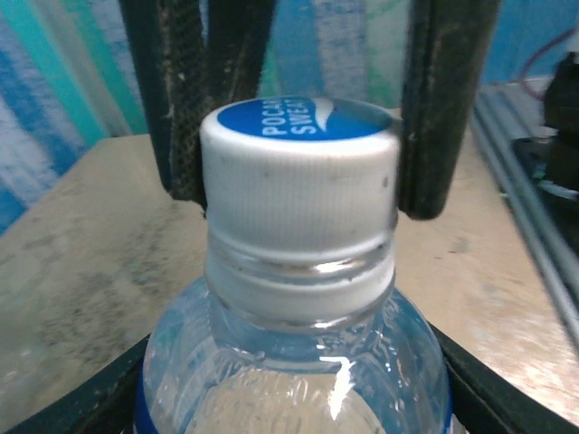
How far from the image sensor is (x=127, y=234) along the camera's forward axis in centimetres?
48.3

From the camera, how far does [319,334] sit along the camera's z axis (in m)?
0.06

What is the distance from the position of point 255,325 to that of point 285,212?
0.077 ft

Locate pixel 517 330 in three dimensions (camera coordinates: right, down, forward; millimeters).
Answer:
(188, 94, 290)

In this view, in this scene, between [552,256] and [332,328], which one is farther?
[552,256]

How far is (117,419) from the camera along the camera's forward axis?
6.2 cm

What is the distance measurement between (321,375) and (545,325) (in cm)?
31.4

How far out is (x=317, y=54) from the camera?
632mm

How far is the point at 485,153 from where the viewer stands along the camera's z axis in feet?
1.56

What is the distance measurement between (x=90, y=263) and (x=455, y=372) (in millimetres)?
480

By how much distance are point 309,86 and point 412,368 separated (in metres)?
0.67

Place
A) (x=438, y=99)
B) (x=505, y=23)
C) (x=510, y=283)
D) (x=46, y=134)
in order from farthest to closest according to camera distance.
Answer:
1. (x=46, y=134)
2. (x=505, y=23)
3. (x=510, y=283)
4. (x=438, y=99)

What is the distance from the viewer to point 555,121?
1.099 ft

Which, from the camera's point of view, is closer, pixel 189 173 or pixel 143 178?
pixel 189 173

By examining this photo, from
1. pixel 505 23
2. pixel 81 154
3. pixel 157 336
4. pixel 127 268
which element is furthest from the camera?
pixel 81 154

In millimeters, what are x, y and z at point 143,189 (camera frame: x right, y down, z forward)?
(-237, -45, 564)

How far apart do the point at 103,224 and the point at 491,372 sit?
1.787 ft

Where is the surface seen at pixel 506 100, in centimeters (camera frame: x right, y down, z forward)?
(35.1, -19.1, 57.1)

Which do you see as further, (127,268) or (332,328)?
(127,268)

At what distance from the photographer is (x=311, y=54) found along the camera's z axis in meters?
0.63

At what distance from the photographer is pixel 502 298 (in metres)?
0.31

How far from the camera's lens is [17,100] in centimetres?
59.2

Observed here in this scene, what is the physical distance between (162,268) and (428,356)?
1.296 ft
